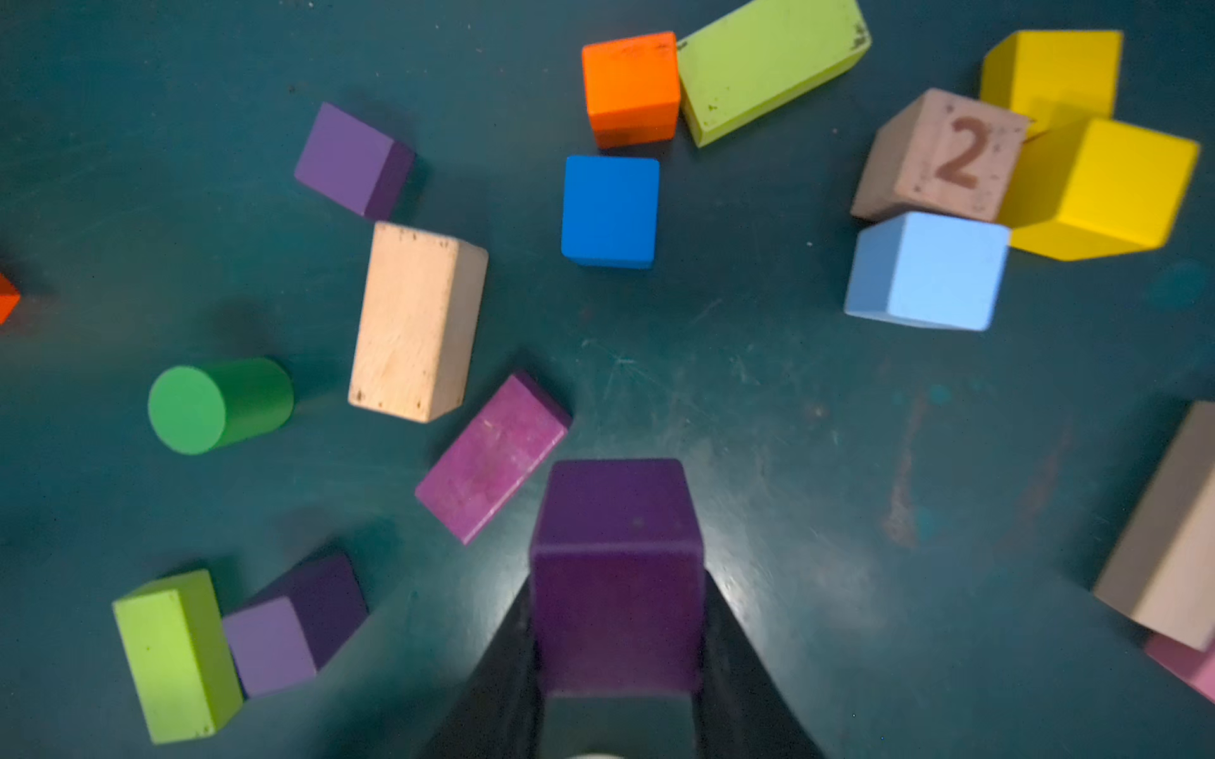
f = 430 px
Operator: If the screen darkens row by row starting at the bottom, which of the purple brick @ (617, 546) or the tan block @ (428, 270) goes dark first?
Robot: The purple brick
Operator: Suppose the tan block @ (428, 270) gets towed away from the purple brick @ (617, 546). Which side of the tan block @ (428, 270) is at the front, left or right?
Robot: Left
